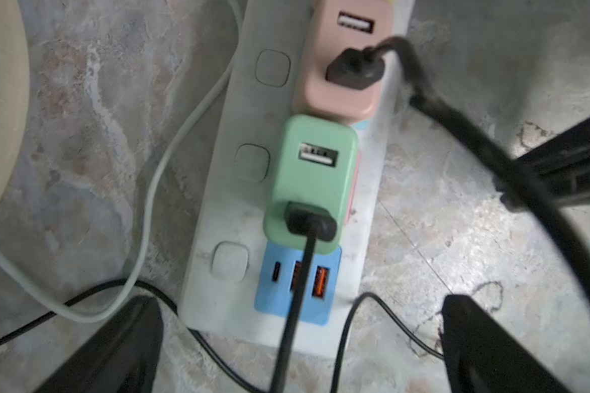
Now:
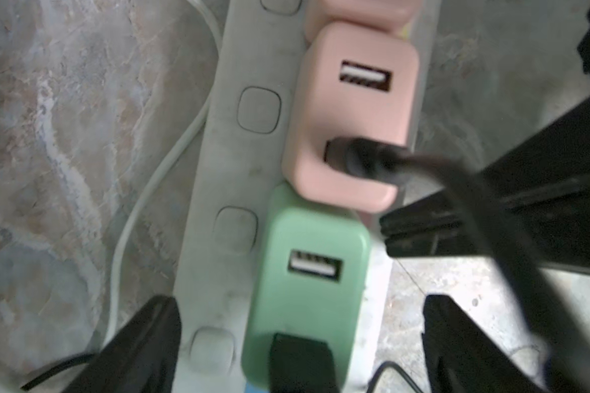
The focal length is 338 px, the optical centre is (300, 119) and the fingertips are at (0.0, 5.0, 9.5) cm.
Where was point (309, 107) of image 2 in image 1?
[315, 44]
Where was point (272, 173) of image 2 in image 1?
[283, 116]
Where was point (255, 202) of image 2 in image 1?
[268, 141]
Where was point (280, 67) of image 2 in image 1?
[291, 34]
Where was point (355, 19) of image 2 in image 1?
out of view
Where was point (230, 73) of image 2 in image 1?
[250, 39]
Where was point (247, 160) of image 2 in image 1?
[262, 106]
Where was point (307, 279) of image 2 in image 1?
[312, 165]
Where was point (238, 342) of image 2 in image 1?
[251, 255]
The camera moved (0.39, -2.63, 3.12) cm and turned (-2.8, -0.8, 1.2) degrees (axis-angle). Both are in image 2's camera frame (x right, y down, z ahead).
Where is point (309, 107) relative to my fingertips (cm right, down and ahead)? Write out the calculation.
In image 1: (315, 44)
Lens distortion: small
With the camera's turn undone = (315, 44) rotated by (2.8, 0.8, -1.2) degrees = (318, 26)
Parallax in y = 26 - 107 = -81 px
Pixels from centre = 26 - 119 = -93 px
Depth = (focal length × move down - pixels from centre × move ahead) / parallax = (338 × (-2.63) - (-93) × 3.12) / (-81) = (-888.94 - (-290.16)) / (-81) = -598.78 / (-81) = 7.4 cm
Right of the camera = (x - centre x) × depth / focal length = (309 - 300) × 7.4 / 338 = 0.2 cm
Down from the camera = (y - centre y) × depth / focal length = (107 - 119) × 7.4 / 338 = -0.3 cm
From the fingertips = (right, down, depth) - fingertips = (0.2, -0.3, 7.4) - (0.0, 5.0, 9.5) = (0.2, -5.3, -2.1) cm
Is that point where the fingertips would close? no
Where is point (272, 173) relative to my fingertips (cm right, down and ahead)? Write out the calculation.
In image 1: (283, 116)
Lens distortion: small
With the camera's turn undone = (283, 116) rotated by (2.8, 0.8, -1.2) degrees = (287, 100)
Parallax in y = 100 - 173 = -73 px
Pixels from centre = 100 - 119 = -19 px
Depth = (focal length × move down - pixels from centre × move ahead) / parallax = (338 × (-2.63) - (-19) × 3.12) / (-73) = (-888.94 - (-59.28)) / (-73) = -829.66 / (-73) = 11.4 cm
Right of the camera = (x - centre x) × depth / focal length = (272 - 300) × 11.4 / 338 = -0.9 cm
Down from the camera = (y - centre y) × depth / focal length = (173 - 119) × 11.4 / 338 = 1.8 cm
From the fingertips = (right, down, depth) - fingertips = (-0.9, 1.8, 11.4) - (0.0, 5.0, 9.5) = (-0.9, -3.2, 1.9) cm
Is that point where the fingertips would close? no
